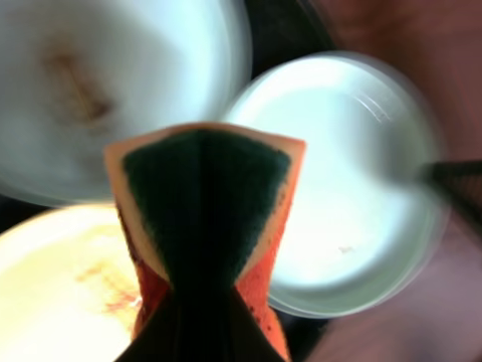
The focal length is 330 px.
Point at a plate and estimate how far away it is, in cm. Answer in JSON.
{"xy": [332, 100], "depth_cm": 23.9}
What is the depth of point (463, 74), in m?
0.34
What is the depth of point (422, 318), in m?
0.32
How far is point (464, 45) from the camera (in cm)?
34.3
